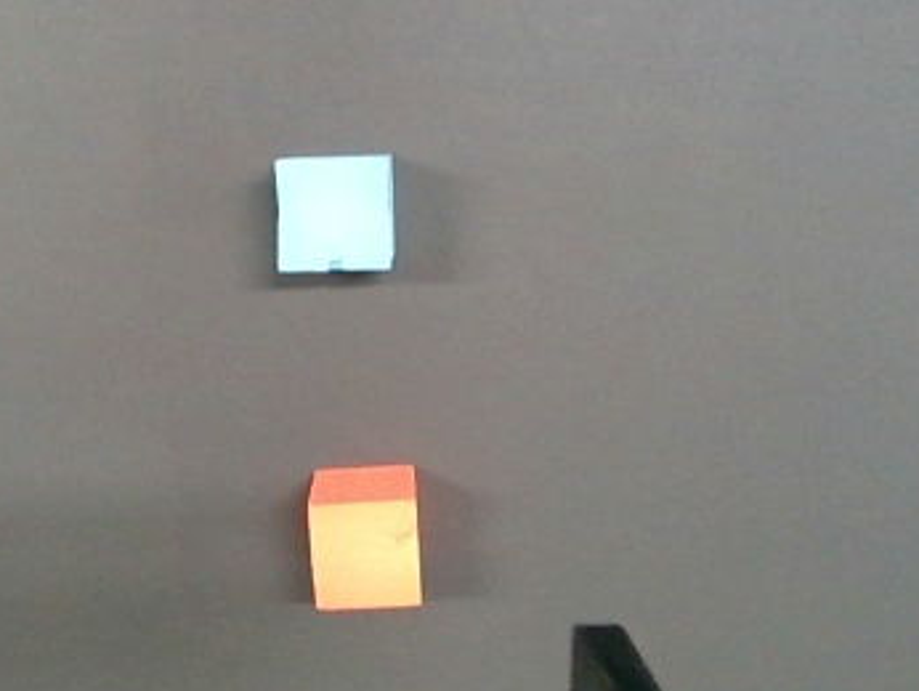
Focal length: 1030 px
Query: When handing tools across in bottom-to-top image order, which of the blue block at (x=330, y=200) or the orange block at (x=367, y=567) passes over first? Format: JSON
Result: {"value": "the orange block"}
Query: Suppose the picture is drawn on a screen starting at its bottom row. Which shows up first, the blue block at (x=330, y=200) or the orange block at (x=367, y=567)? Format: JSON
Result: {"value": "the orange block"}
